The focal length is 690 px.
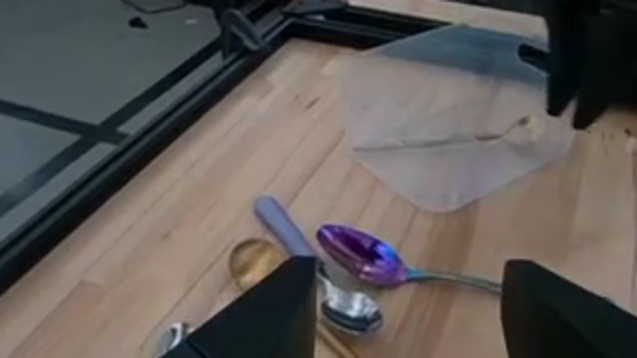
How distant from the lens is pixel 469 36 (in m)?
0.711

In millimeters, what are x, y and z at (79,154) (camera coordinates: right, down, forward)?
(-726, -74, 2125)

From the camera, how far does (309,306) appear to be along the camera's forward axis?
9.1 centimetres

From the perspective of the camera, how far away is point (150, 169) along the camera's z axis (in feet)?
1.852

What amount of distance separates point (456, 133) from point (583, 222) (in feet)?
0.483

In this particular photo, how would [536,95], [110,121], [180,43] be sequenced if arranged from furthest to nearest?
1. [180,43]
2. [110,121]
3. [536,95]

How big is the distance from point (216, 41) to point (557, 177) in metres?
2.224

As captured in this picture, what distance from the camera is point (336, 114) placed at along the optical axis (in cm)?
63.7

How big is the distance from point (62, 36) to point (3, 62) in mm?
272

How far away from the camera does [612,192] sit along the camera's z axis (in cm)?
53.7

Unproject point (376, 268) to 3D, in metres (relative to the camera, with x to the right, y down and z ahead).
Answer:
(0.039, 0.059, 0.447)

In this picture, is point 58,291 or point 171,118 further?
point 171,118

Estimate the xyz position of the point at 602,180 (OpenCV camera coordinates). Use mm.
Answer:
(235, 1, 551)

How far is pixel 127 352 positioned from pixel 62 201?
0.141 metres

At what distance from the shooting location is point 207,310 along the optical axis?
0.435 metres

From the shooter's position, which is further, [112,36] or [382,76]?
[112,36]

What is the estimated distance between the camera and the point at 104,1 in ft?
10.251

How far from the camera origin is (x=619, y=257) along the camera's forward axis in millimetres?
474

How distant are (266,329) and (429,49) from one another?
67.9 cm

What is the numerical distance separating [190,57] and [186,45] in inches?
4.49

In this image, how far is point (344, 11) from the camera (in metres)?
0.801

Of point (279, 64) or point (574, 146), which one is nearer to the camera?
point (574, 146)

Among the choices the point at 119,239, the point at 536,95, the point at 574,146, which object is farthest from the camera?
the point at 536,95
